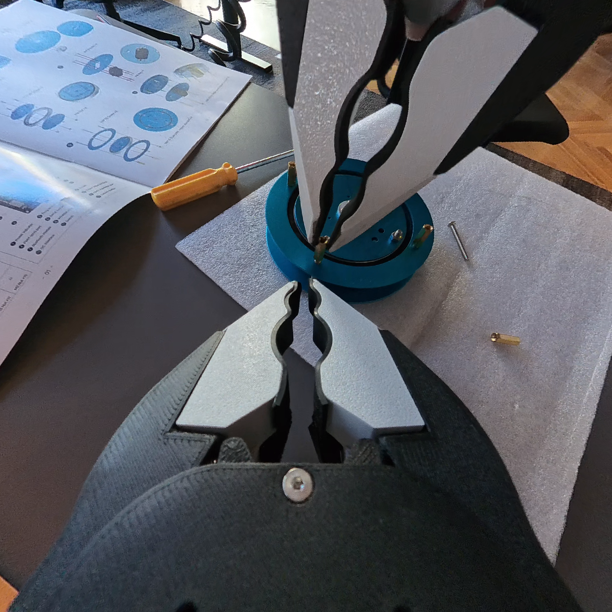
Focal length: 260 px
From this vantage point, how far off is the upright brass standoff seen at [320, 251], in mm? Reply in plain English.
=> The camera sees the upright brass standoff seen at [320, 251] at a depth of 150 millimetres.
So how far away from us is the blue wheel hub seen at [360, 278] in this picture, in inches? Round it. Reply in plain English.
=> The distance between the lens and the blue wheel hub seen at [360, 278] is 6 inches.
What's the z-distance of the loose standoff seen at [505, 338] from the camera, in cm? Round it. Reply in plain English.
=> The depth of the loose standoff seen at [505, 338] is 17 centimetres.
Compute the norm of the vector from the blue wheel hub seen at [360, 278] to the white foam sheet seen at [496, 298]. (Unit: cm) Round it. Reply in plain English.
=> The vector from the blue wheel hub seen at [360, 278] to the white foam sheet seen at [496, 298] has a length of 11 centimetres.
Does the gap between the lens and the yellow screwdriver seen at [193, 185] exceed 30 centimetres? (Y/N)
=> N
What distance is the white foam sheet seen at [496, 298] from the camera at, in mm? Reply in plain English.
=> The white foam sheet seen at [496, 298] is at a depth of 190 millimetres.
